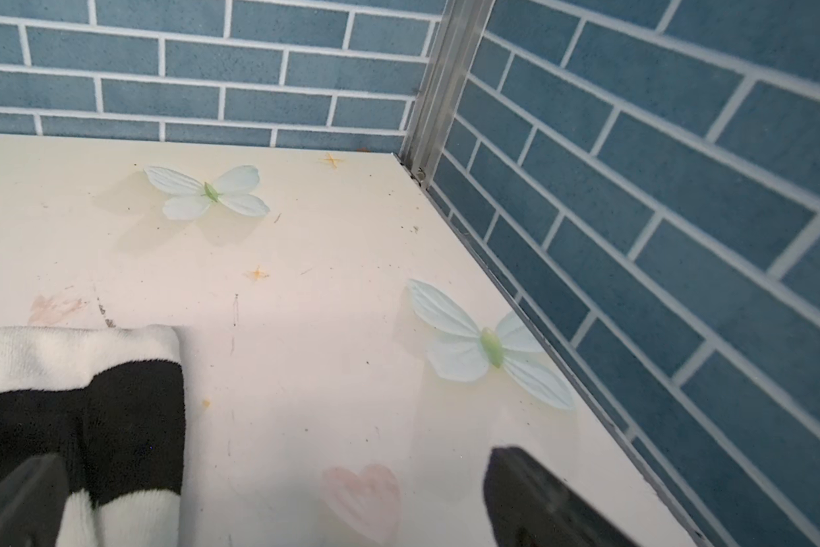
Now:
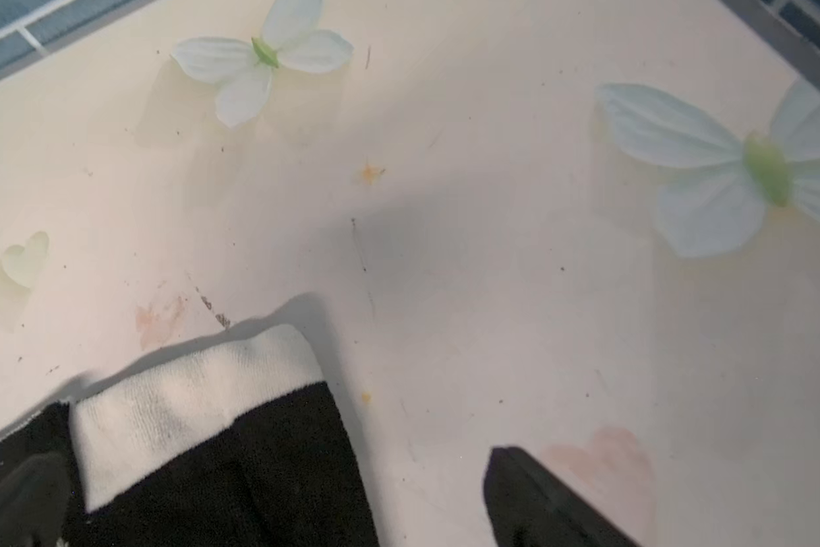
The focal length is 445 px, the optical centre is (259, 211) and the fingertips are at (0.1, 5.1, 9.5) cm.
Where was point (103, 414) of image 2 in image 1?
out of view
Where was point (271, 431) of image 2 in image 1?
[123, 383]
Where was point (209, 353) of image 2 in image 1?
[93, 332]
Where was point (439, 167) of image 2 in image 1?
[304, 286]
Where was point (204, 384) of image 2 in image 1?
[77, 351]
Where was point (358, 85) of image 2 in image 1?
[266, 229]
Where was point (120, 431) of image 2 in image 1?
out of view
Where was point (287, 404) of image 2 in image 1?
[146, 367]
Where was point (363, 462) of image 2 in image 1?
[188, 444]
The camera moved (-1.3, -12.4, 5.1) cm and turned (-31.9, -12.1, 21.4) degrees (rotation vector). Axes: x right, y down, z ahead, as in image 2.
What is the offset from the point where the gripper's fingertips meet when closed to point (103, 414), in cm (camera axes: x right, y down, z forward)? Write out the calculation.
In image 1: out of view, so can't triangulate
Estimated depth ≈ 21.7 cm
Right of the camera ≈ -7.7 cm
Down from the camera ≈ 9.2 cm
Offset = (right, down, depth) - fingertips = (-7.7, 9.2, 21.7) - (0.1, 5.1, 9.5) = (-7.8, 4.1, 12.2) cm
Would closing now pinch that exact spot? no
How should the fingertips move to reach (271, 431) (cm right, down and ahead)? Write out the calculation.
In image 1: (123, 383)
Lens distortion: small
With the camera's turn undone = (123, 383) rotated by (31.9, 12.1, -21.4) degrees = (247, 147)
Parallax in y = 147 - 431 = -284 px
Pixels from centre = 147 - 211 = -64 px
Depth = (focal length * move down - pixels from centre * move ahead) / parallax = (445 * (-12.4) - (-64) * 5.1) / (-284) = (-5518 - (-326.4)) / (-284) = -5191.6 / (-284) = 18.3 cm
Right of the camera ≈ 0.5 cm
Down from the camera ≈ 8.4 cm
Offset = (right, down, depth) - fingertips = (0.5, 8.4, 18.3) - (0.1, 5.1, 9.5) = (0.4, 3.3, 8.8) cm
Would closing now pinch that exact spot? no
